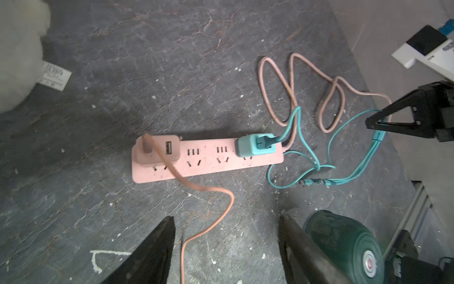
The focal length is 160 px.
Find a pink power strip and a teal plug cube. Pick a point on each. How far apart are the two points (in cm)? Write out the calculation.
Pink power strip: pixel (210, 156), depth ≈ 22.1 cm
Teal plug cube: pixel (246, 147), depth ≈ 20.8 cm
Offset in the image plane ≈ 5.0 cm
Depth offset = 22.1 − 20.8 = 1.3 cm
Total distance = √(offset in the image plane² + depth offset²) = √(5.0² + 1.3²) = 5.2 cm
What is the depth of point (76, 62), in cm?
20.4
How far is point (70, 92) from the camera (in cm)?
19.5
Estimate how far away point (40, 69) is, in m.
0.183
